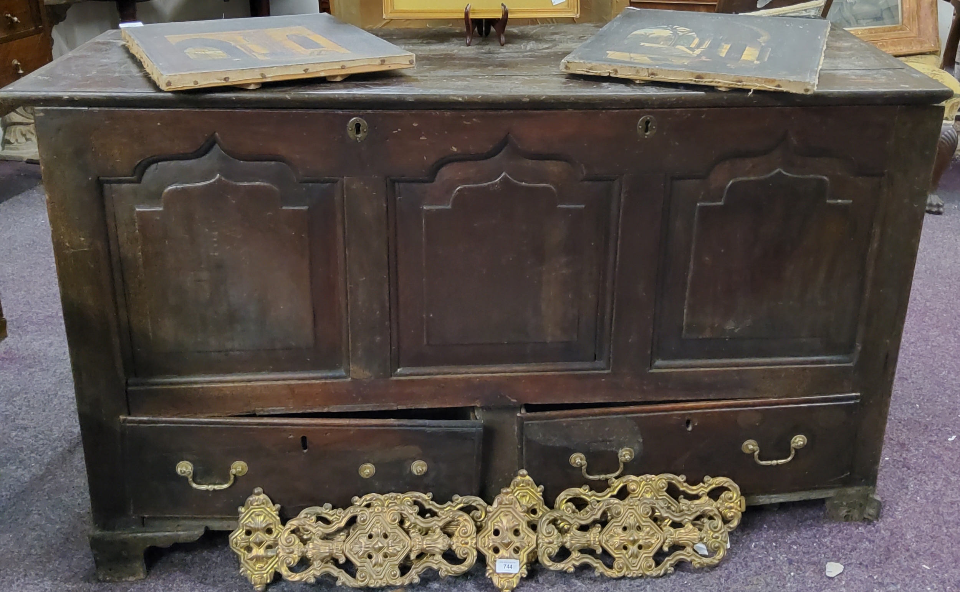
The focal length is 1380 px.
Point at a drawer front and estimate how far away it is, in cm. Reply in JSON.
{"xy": [293, 460], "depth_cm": 224.5}
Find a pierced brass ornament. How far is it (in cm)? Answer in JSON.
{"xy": [492, 531], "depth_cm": 223.8}
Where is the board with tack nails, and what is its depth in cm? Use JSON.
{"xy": [258, 51], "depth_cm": 212.2}
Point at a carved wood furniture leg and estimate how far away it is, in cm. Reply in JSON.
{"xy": [131, 551], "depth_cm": 226.1}
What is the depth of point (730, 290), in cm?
223.2
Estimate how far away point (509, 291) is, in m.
2.203
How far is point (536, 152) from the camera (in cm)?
210.7
